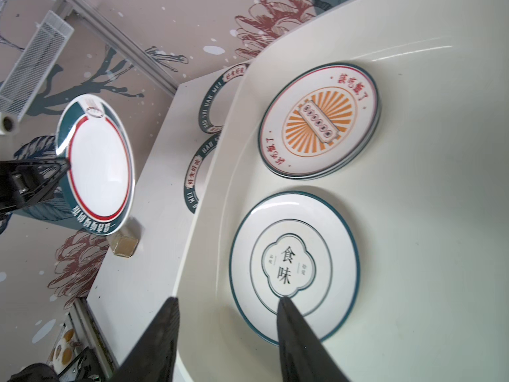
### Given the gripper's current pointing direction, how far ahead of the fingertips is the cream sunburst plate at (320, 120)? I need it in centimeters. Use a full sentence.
The gripper's remaining advance to be level with the cream sunburst plate at (320, 120) is 27.9 centimeters.

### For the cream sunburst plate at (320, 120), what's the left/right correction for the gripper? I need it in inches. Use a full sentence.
Lining my fingers up with the cream sunburst plate at (320, 120) takes a sideways move of 5.5 inches to the right.

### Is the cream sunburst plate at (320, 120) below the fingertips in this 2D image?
No.

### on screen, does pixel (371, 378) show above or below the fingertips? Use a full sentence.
In the shot, pixel (371, 378) is below the fingertips.

